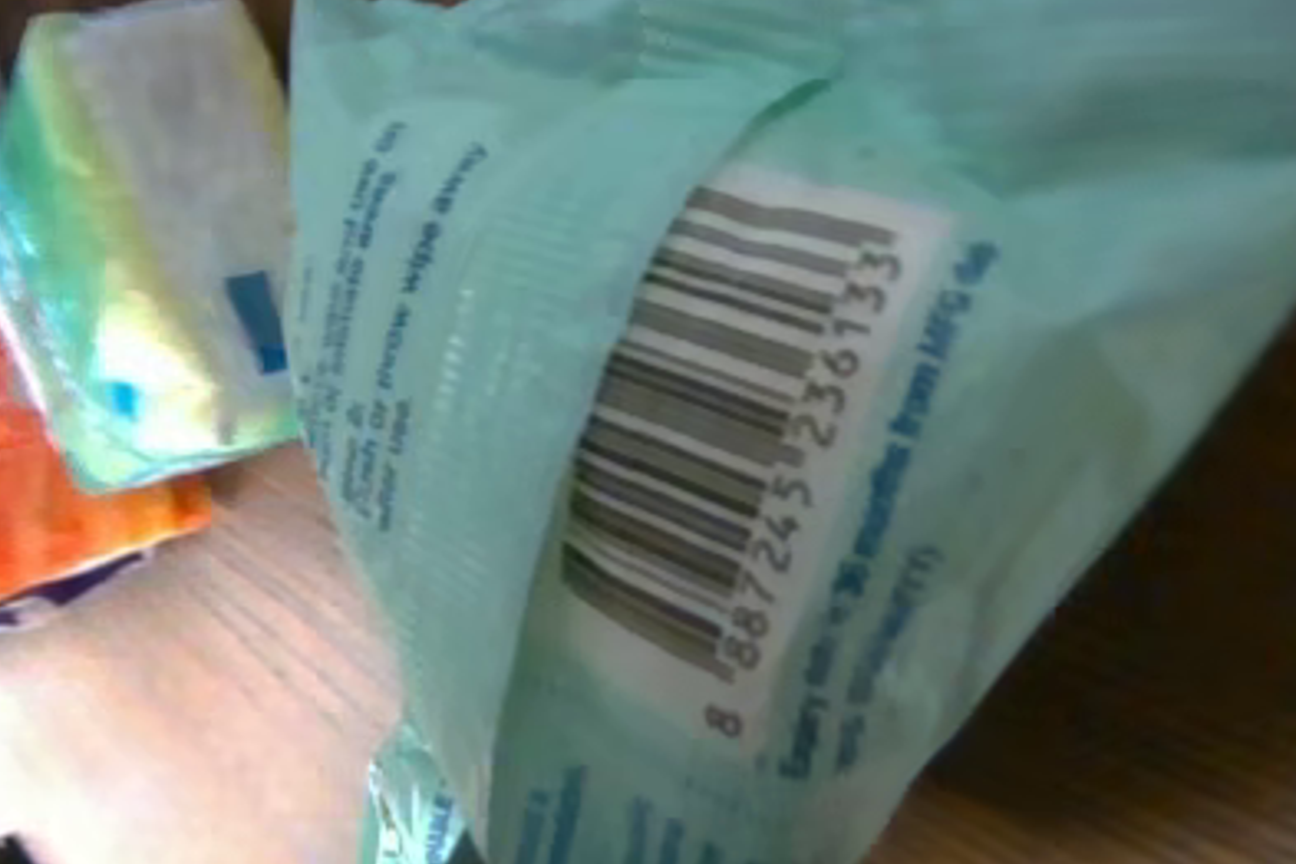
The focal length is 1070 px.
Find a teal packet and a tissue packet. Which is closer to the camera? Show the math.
Teal packet: pixel (812, 262), depth ≈ 6.0 cm
Tissue packet: pixel (123, 202), depth ≈ 11.9 cm
Depths: 6.0 < 11.9
Closer to the camera: teal packet
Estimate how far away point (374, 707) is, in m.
0.181
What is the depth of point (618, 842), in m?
0.067
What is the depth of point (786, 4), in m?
0.072
